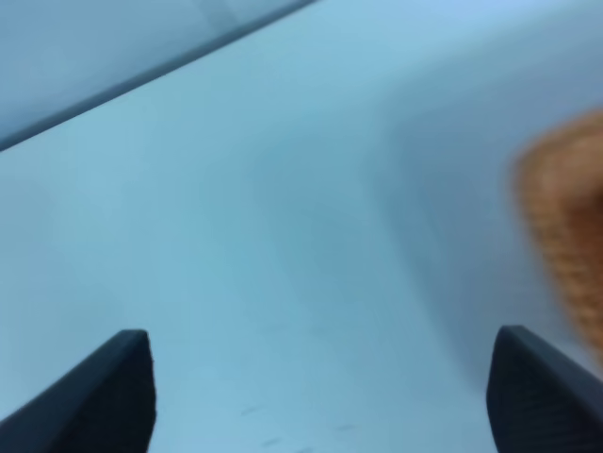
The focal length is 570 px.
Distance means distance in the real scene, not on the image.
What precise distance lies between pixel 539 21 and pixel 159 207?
31.0cm

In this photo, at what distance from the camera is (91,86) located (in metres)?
0.470

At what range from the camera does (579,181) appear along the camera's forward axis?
1.222ft

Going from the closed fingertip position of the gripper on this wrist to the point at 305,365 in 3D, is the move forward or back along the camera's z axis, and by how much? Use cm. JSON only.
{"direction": "forward", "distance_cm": 28.1}

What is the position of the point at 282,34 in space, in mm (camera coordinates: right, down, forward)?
(-19, -149, 440)

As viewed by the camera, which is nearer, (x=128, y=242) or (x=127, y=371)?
(x=127, y=371)

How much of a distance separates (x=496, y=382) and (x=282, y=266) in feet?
1.016

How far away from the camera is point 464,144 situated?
0.411 m

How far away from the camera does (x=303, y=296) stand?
412mm

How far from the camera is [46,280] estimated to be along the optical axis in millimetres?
440

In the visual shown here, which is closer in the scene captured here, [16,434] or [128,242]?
[16,434]

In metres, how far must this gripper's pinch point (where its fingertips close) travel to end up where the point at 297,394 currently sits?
0.292

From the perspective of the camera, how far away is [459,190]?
406mm

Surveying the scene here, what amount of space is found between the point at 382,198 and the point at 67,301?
0.249 m

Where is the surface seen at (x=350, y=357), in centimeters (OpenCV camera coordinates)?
(3.0, 8.9, 40.1)

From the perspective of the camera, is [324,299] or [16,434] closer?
[16,434]

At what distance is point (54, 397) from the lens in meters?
0.092

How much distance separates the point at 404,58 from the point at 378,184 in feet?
0.316

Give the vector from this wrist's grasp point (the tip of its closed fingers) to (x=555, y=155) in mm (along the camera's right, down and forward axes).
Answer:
(151, -76, 234)

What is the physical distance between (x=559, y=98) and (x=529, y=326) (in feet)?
0.526

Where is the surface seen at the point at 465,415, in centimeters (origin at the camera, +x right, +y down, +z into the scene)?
(10.6, 12.4, 38.5)

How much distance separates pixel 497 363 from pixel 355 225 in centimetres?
30.3

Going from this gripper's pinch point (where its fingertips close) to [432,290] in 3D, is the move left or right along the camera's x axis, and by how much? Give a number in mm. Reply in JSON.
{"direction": "right", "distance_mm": 84}

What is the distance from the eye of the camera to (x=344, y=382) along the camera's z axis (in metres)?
0.399

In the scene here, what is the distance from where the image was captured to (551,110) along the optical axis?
1.331 feet
